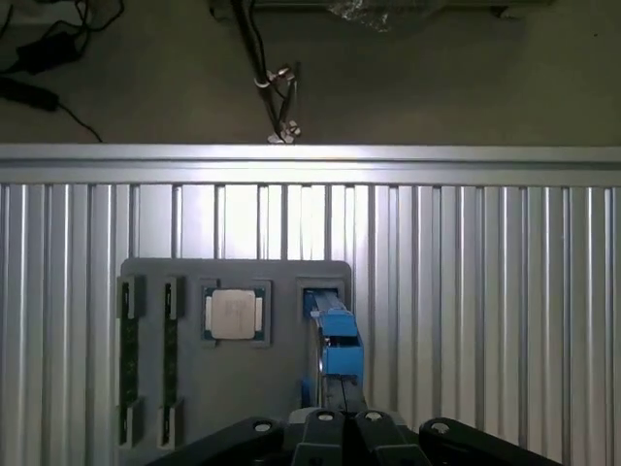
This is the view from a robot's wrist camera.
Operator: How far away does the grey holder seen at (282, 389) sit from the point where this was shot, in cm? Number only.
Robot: 34
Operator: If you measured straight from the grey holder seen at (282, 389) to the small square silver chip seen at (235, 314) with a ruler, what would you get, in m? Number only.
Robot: 0.08
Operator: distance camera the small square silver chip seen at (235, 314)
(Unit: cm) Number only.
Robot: 32
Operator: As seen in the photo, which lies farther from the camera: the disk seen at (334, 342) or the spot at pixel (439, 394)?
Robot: spot at pixel (439, 394)
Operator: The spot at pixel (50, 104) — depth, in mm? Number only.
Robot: 1187
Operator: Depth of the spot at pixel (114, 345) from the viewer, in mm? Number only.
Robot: 344
